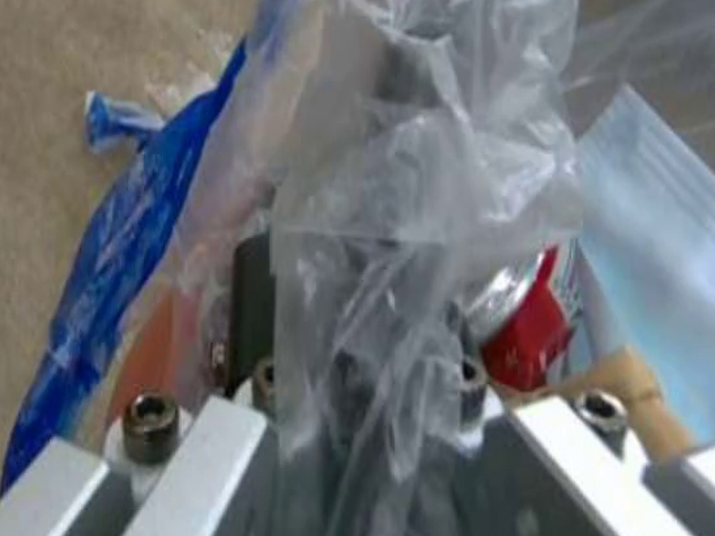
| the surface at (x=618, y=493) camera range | 7.7 centimeters. |
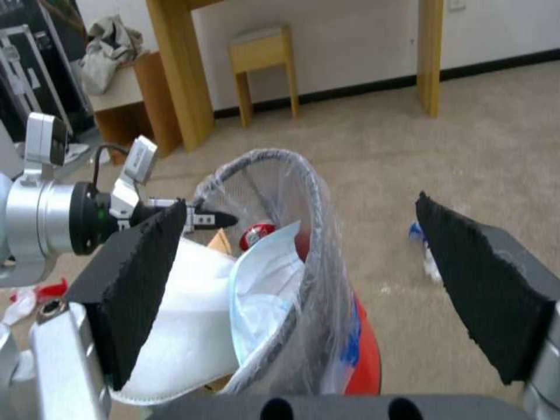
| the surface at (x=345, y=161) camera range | 121.8 centimeters. |
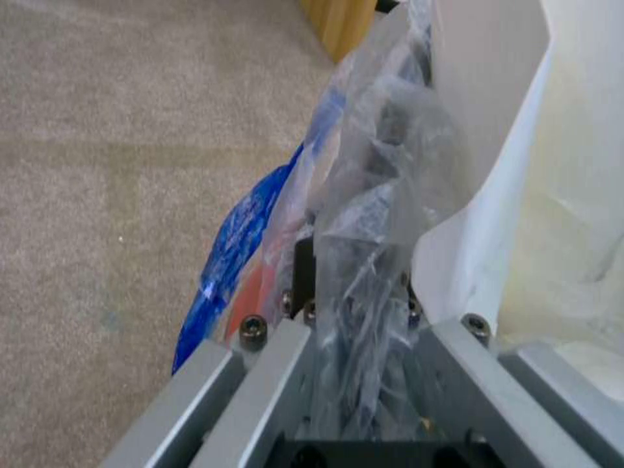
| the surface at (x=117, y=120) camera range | 52.0 centimeters. |
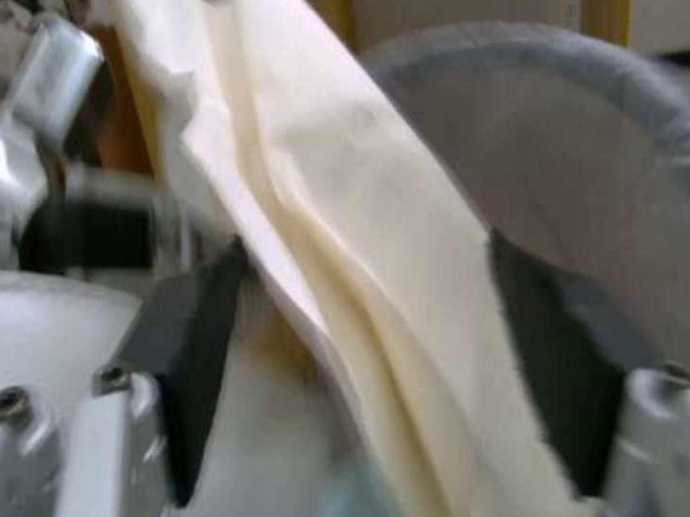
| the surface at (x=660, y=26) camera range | 148.0 centimeters. |
